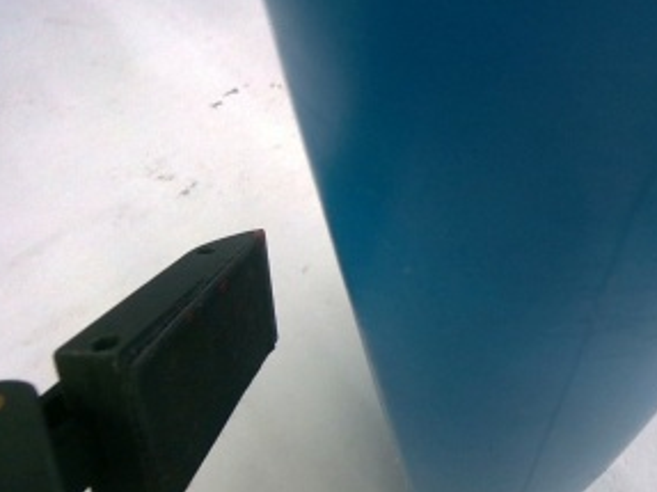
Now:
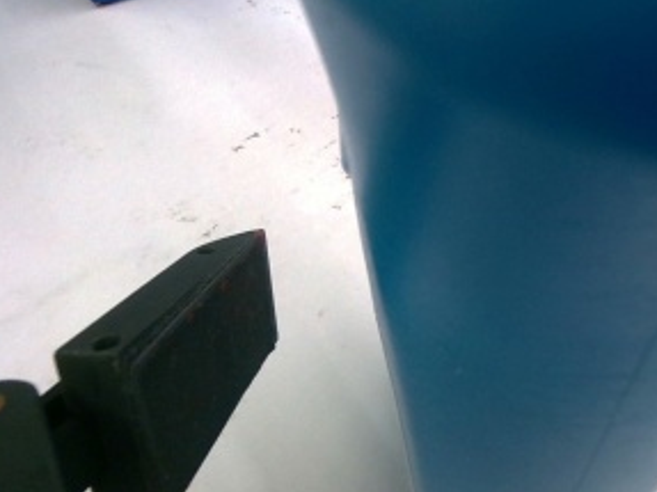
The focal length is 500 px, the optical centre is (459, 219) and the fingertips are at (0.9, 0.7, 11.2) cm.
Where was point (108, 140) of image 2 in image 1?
[79, 98]
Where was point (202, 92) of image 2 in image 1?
[177, 48]
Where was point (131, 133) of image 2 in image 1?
[103, 91]
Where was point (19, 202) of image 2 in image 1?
out of view
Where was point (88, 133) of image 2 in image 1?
[57, 91]
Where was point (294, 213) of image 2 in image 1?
[275, 170]
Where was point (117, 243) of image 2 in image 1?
[92, 203]
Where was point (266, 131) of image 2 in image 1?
[245, 87]
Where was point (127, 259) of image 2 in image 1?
[102, 219]
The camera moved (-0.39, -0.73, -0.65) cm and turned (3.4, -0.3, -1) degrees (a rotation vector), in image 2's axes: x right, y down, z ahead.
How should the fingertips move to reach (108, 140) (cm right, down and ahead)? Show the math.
Same point in image 1: (79, 98)
Lens distortion: small
Corrected for the turn = (79, 98) rotated by (-3.4, 0.3, 1) degrees = (90, 123)
Parallax in x = 90 - 108 = -18 px
Pixels from centre = 90 - 459 = -369 px
Depth = (focal length × move right - pixels from centre × move ahead) / parallax = (500 × (-0.39) - (-369) × (-0.65)) / (-18) = (-195 - 239.85) / (-18) = -434.85 / (-18) = 24.2 cm
Right of the camera ≈ -17.2 cm
Down from the camera ≈ -3.8 cm
Offset = (right, down, depth) - fingertips = (-17.2, -3.8, 24.2) - (0.9, 0.7, 11.2) = (-18.1, -4.5, 13.0) cm
Is that point where the fingertips would close? no
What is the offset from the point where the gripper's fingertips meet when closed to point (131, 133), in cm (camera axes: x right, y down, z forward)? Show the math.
Same point in image 1: (103, 91)
Lens distortion: small
Corrected for the turn = (103, 91) rotated by (-3.4, 0.3, 1) degrees = (114, 117)
Parallax in x = 114 - 131 = -17 px
Pixels from centre = 114 - 459 = -345 px
Depth = (focal length × move right - pixels from centre × move ahead) / parallax = (500 × (-0.39) - (-345) × (-0.65)) / (-17) = (-195 - 224.25) / (-17) = -419.25 / (-17) = 24.7 cm
Right of the camera ≈ -16.4 cm
Down from the camera ≈ -4.3 cm
Offset = (right, down, depth) - fingertips = (-16.4, -4.3, 24.7) - (0.9, 0.7, 11.2) = (-17.3, -5.0, 13.5) cm
Is that point where the fingertips would close? no
